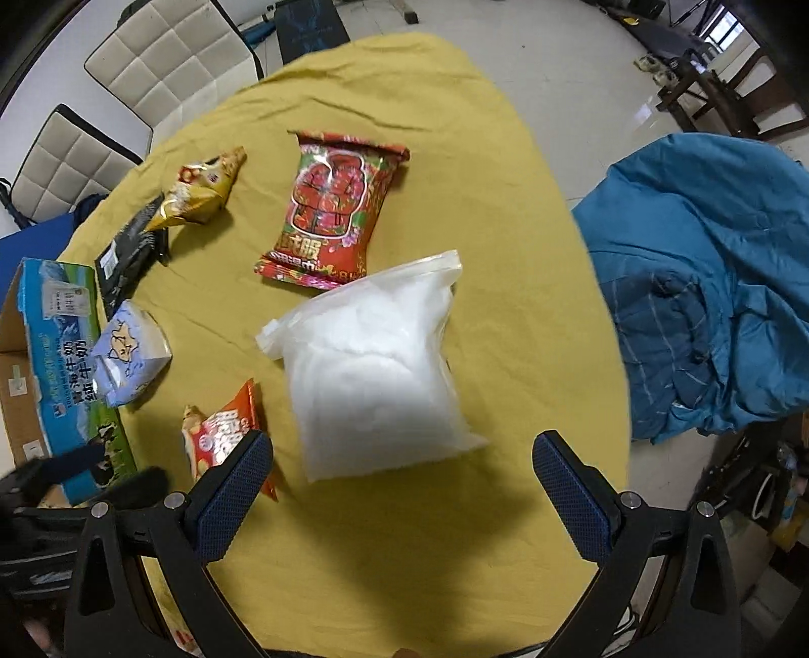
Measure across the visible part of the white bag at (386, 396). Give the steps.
Real span ≈ 10.4 cm
Edges: (353, 281), (406, 466)
Apparent span = √((406 - 353)² + (466 - 281)²) = 192 px
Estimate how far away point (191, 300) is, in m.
0.207
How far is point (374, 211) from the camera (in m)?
0.181
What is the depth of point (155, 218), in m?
0.170
